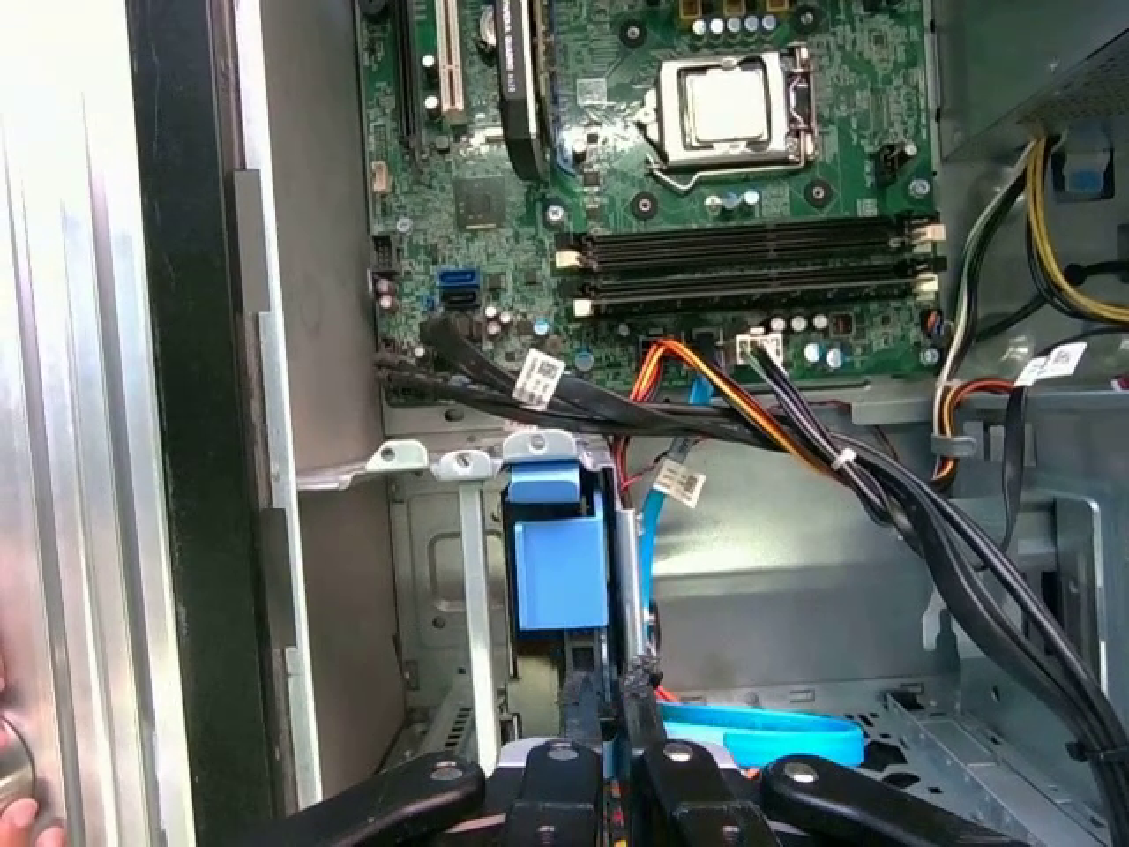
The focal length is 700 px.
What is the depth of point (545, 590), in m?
0.17
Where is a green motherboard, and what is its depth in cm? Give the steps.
Location: (452, 207)
Opposite edges: (371, 194), (932, 194)
Span in pixels = 932 - 371 = 561 px
Real span ~ 24.5 cm
Distance from the camera = focal length * real span / span in pixels = 700 * 24.5 / 561 = 30.6 cm
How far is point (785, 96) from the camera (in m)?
0.30
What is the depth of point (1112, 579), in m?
0.21
